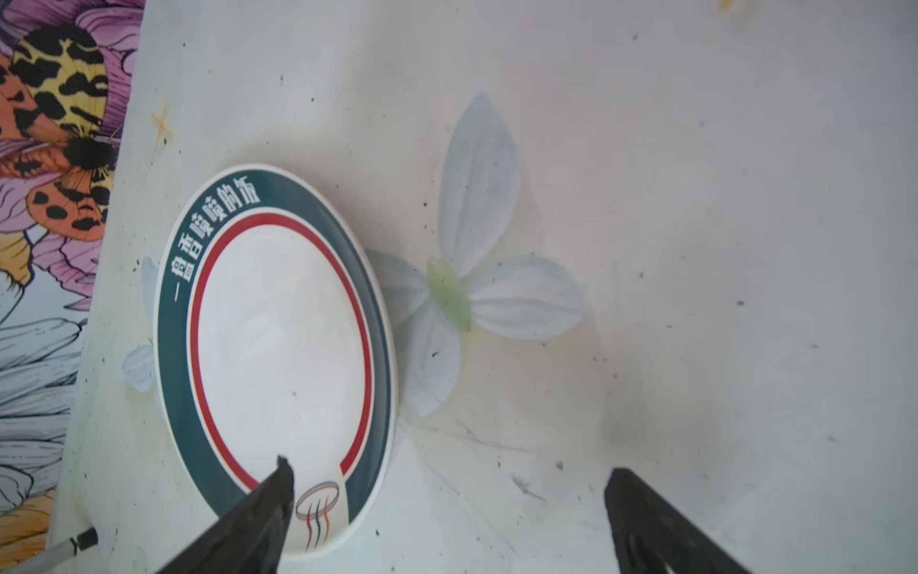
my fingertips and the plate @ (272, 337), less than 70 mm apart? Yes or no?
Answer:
No.
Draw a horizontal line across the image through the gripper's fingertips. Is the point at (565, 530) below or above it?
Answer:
Below.
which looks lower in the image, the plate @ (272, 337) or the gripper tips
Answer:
The gripper tips.
